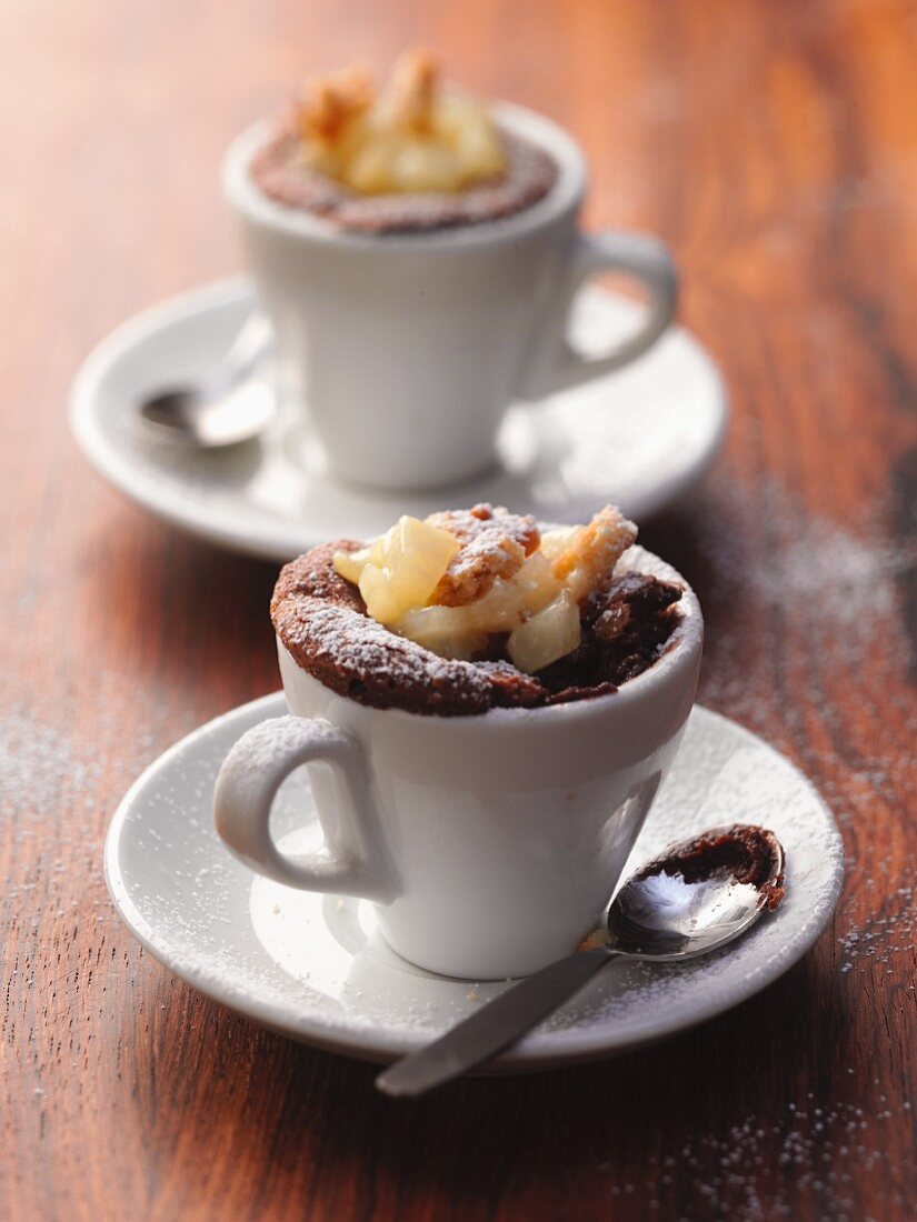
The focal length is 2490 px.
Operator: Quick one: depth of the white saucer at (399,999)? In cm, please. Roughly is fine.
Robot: Somewhere near 37 cm.
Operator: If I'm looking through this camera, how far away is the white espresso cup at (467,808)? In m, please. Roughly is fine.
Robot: It's about 0.36 m away.
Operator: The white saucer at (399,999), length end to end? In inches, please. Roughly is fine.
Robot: It measures roughly 4 in.
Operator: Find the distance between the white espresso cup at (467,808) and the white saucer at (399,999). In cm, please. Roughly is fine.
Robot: Roughly 3 cm.
